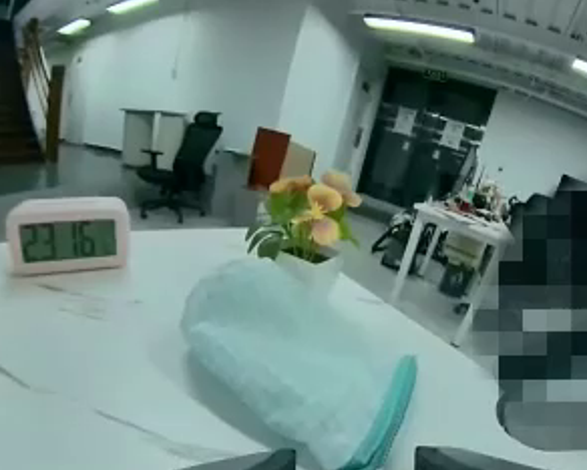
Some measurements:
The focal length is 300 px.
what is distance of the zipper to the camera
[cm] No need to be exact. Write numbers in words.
seventeen centimetres
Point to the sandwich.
not in this picture
